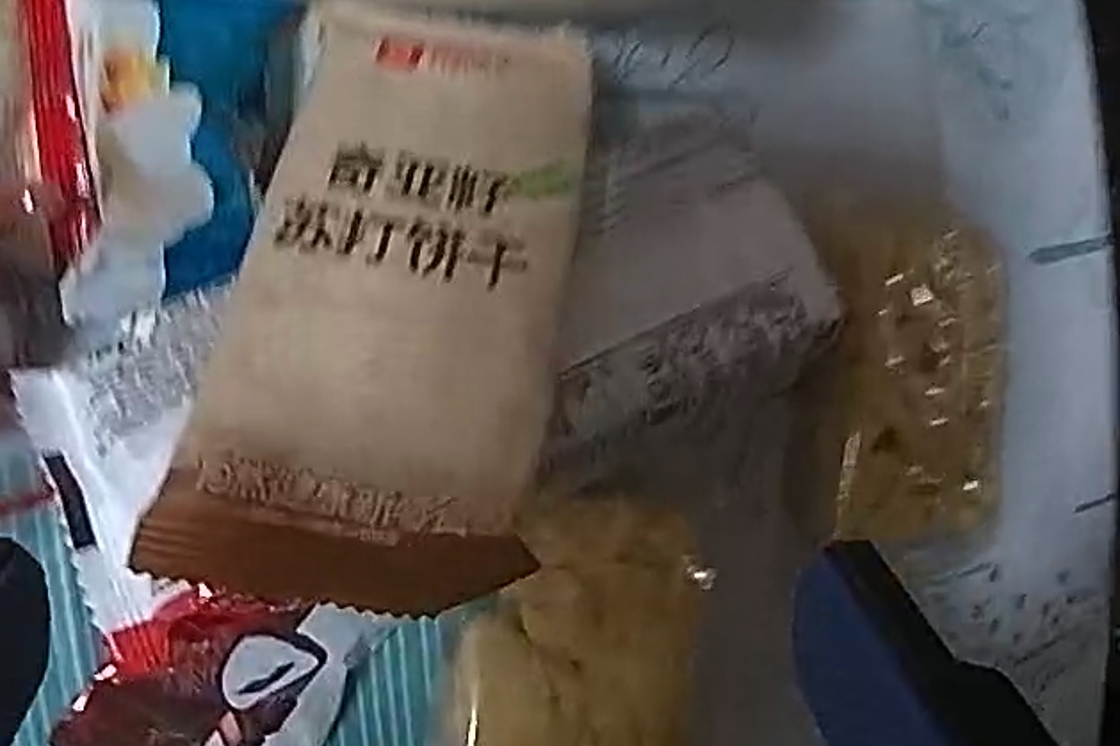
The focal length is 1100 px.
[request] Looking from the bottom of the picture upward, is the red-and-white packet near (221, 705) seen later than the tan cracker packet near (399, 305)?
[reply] no
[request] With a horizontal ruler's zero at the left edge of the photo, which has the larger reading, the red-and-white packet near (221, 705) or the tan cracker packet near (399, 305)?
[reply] the tan cracker packet
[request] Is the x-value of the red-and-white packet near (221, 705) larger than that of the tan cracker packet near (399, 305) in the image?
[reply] no
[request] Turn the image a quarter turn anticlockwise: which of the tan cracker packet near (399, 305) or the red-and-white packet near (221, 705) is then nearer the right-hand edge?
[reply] the red-and-white packet
